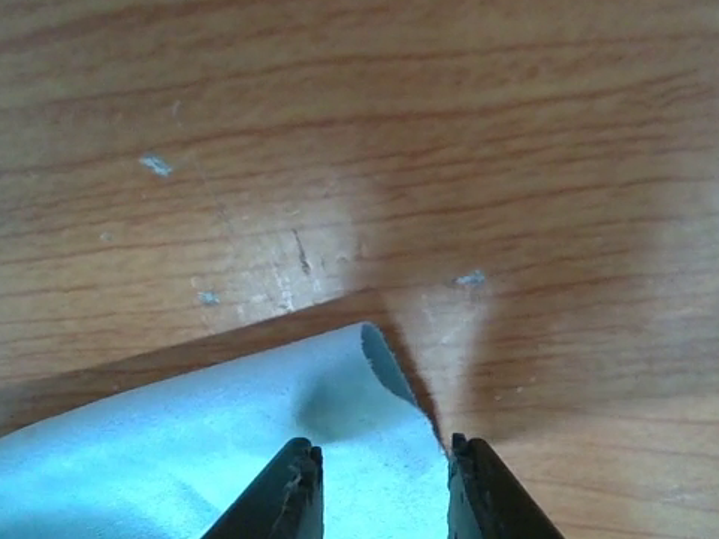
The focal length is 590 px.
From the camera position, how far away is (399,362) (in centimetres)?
9.5

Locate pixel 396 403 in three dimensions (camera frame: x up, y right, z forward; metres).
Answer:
(-0.021, 0.006, 0.093)

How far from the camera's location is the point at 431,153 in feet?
0.247

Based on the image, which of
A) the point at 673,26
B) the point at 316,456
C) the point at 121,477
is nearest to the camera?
the point at 673,26

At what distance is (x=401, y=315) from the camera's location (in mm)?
90

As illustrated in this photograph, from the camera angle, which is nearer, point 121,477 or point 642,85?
point 642,85

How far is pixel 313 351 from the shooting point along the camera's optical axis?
3.57 inches

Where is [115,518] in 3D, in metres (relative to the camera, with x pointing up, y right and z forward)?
(-0.049, -0.048, 0.116)

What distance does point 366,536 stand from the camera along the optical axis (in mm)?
119

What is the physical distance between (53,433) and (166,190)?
0.188 ft

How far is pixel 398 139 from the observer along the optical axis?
2.96 inches

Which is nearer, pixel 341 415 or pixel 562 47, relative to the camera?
pixel 562 47

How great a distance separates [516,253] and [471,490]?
32 mm

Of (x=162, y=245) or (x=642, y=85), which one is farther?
(x=162, y=245)

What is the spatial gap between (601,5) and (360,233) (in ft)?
0.136

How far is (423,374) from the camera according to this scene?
0.095 m

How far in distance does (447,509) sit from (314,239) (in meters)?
0.061

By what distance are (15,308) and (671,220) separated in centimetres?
10.9

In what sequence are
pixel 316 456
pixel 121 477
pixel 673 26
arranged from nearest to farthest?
pixel 673 26 < pixel 316 456 < pixel 121 477

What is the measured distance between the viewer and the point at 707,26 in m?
0.061

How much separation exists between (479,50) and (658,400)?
0.060 metres

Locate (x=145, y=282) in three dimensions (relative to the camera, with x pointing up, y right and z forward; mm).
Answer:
(-2, -35, 98)

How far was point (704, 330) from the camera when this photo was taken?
0.080 m
